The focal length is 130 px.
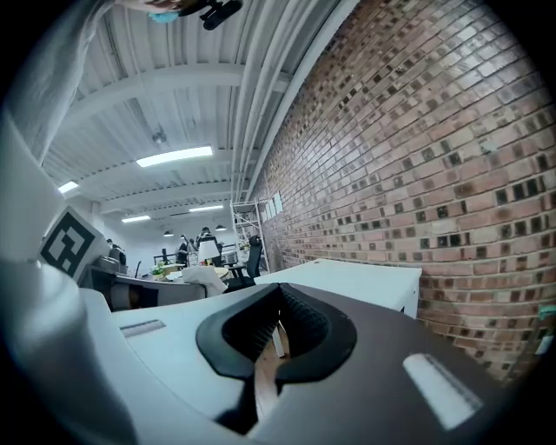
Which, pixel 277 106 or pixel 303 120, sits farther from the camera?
pixel 277 106

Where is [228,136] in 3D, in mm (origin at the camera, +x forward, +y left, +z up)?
(2175, 978, 1585)

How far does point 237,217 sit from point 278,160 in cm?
187.3

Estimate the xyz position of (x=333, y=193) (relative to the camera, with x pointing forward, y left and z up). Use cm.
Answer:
(90.1, -38.8, 18.2)

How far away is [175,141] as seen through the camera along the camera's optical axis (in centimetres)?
184.0

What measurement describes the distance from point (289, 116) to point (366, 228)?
1.389 meters

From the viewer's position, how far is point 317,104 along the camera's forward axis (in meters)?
0.845

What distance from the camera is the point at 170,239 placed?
12.371 ft

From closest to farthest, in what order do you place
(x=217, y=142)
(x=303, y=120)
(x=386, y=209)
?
(x=386, y=209)
(x=303, y=120)
(x=217, y=142)

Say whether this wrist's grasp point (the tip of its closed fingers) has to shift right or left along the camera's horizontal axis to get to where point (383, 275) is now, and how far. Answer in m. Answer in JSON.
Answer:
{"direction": "right", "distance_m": 0.487}

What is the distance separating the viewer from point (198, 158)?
2320 millimetres

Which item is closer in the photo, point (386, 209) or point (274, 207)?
point (386, 209)

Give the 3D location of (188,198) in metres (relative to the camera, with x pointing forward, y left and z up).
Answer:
(3.991, 3.205, 0.691)

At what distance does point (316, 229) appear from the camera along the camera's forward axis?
3.737 feet

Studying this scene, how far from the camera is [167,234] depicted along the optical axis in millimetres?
3669

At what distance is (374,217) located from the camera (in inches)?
24.59

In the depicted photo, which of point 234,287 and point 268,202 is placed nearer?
point 234,287

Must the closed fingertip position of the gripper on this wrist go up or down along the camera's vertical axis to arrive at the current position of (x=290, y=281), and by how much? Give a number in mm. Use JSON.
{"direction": "down", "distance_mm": 326}

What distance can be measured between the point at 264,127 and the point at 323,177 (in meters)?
1.816

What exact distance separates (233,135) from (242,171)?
83.7 cm

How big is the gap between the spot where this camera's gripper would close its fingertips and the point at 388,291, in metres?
0.520

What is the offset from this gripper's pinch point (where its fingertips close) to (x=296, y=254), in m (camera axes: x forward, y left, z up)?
(1.456, -0.215, -0.388)

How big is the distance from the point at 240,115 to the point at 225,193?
2.811 metres

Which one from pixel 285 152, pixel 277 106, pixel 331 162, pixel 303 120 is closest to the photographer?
pixel 331 162

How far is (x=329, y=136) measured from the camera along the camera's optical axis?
0.825 m

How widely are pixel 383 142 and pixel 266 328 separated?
819 mm

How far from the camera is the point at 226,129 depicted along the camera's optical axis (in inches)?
78.49
